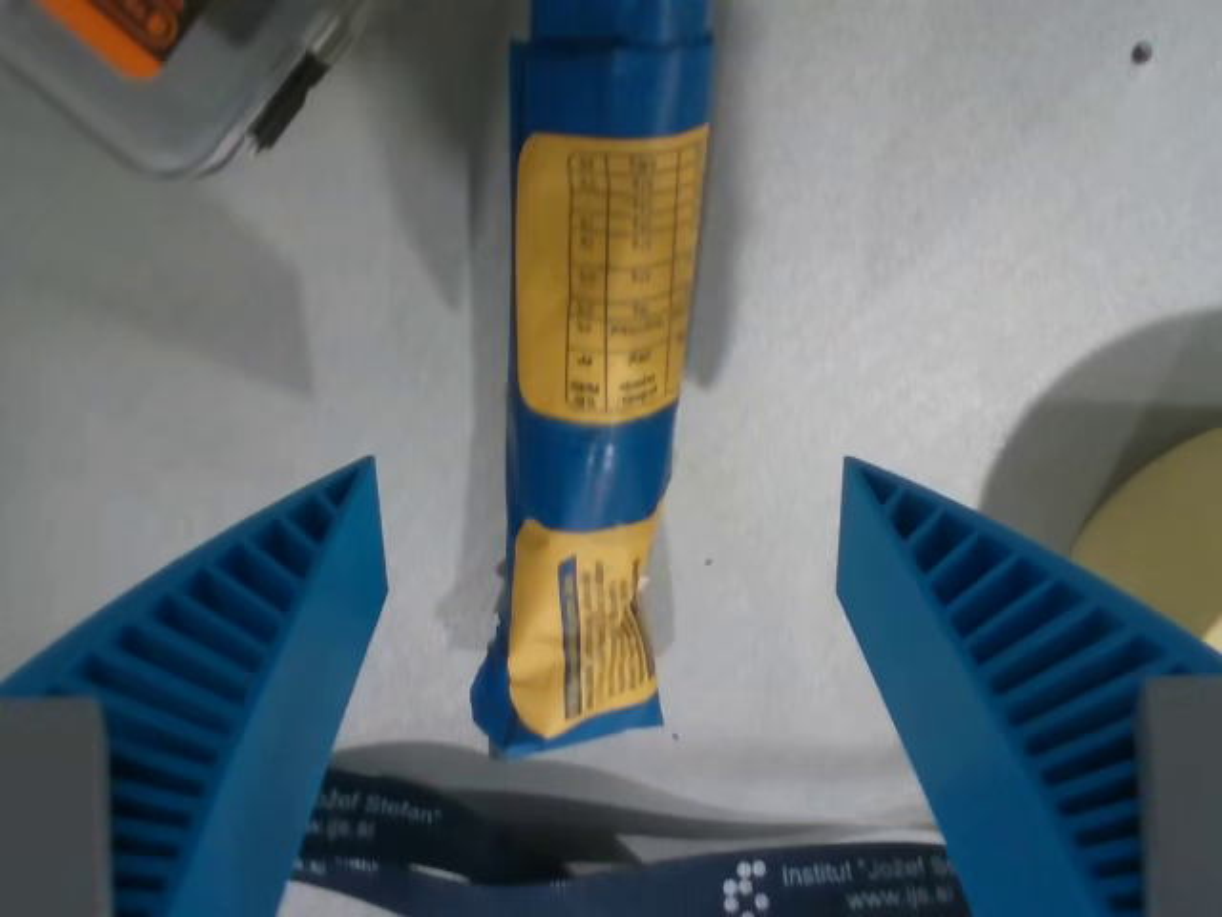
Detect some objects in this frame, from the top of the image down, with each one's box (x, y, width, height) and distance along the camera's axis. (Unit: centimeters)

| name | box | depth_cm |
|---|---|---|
| blue yellow wrapper tube | [472, 0, 240, 755] | 17.9 |
| clear plastic case | [0, 0, 357, 176] | 18.7 |
| yellow round object | [1071, 430, 151, 220] | 22.9 |
| dark blue lanyard | [294, 770, 676, 147] | 26.6 |

